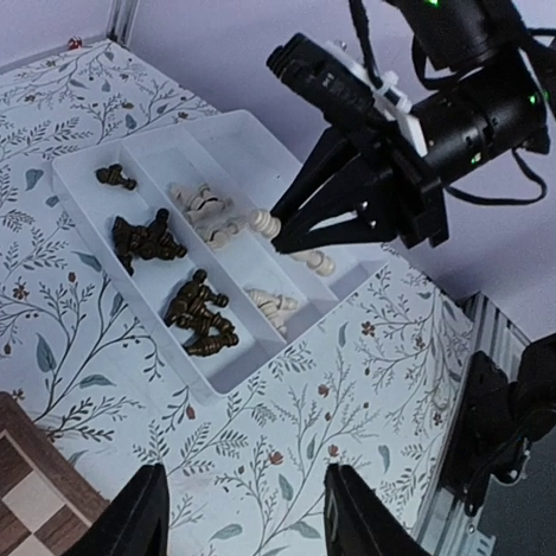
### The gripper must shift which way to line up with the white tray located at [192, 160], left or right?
Looks like left.

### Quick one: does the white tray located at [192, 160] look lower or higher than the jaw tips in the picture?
In the picture, the white tray located at [192, 160] appears higher than the jaw tips.

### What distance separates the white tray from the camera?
Roughly 17.3 inches from the viewpoint.

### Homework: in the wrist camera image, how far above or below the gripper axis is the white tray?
Offset is 0.7 inches up.

